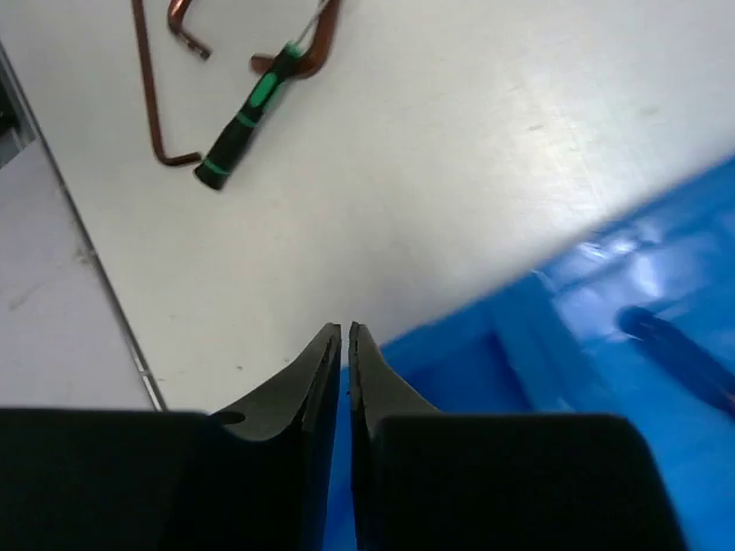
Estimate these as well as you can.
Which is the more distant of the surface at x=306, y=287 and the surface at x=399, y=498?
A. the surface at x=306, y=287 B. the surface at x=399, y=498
A
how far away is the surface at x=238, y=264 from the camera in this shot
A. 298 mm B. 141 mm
A
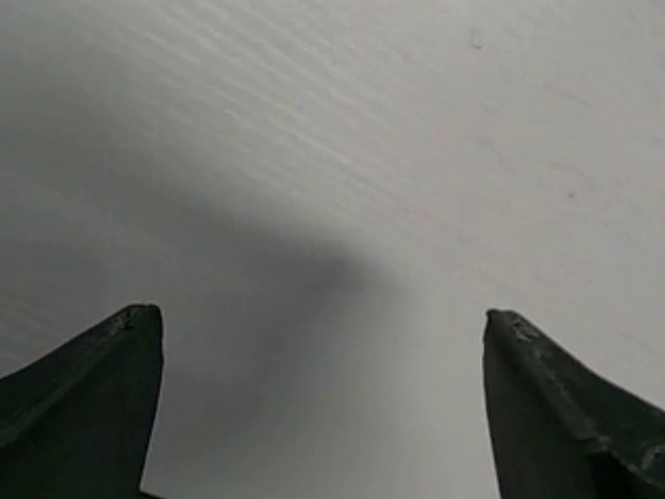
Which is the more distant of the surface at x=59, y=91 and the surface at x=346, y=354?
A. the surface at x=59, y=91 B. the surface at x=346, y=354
B
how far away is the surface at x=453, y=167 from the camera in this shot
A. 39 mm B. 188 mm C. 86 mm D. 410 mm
B
